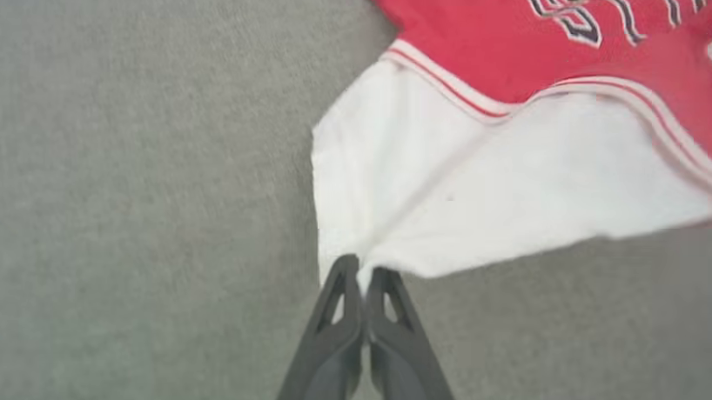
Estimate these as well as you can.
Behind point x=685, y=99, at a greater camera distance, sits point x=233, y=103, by 2.1 in.
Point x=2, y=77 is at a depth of 8.9 in.
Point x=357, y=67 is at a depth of 8.9 in.
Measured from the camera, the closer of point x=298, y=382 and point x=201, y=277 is point x=298, y=382.
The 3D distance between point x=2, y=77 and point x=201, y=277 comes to 6.4 in.
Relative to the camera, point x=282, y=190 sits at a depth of 7.7 in.
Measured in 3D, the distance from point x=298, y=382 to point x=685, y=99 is 7.2 in.
